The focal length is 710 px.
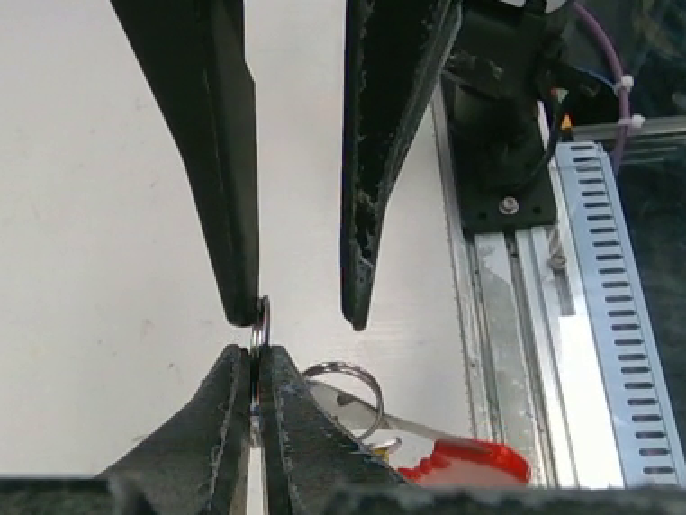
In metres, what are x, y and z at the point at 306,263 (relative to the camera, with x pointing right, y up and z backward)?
(-0.029, -0.005, -0.548)

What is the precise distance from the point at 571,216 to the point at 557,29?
0.487ft

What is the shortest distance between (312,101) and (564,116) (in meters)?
0.204

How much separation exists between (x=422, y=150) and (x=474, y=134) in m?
0.049

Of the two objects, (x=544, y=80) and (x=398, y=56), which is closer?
(x=398, y=56)

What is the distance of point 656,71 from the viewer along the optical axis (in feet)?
1.984

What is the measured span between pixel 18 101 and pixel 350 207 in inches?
24.43

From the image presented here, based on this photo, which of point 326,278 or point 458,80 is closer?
point 458,80

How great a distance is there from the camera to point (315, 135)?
1.972 ft

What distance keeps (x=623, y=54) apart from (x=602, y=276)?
8.11 inches

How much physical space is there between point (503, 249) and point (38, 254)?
375mm

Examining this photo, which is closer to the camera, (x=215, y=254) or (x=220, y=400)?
(x=220, y=400)

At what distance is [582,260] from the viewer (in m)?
0.534

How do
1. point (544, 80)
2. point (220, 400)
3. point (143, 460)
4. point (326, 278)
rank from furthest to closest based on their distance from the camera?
point (326, 278) → point (544, 80) → point (220, 400) → point (143, 460)

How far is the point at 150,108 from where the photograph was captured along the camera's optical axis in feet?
2.067

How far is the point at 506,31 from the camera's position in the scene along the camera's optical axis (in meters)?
0.456

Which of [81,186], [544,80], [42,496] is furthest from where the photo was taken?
[81,186]

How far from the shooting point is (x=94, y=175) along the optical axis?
0.602m

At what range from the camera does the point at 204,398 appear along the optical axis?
0.353 ft

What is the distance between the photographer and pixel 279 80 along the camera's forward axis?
631 millimetres

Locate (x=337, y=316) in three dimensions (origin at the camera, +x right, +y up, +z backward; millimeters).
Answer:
(-5, -44, -526)

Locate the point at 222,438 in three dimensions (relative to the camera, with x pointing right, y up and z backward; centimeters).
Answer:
(-1.6, -2.4, -9.1)

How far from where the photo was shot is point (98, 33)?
0.679 metres
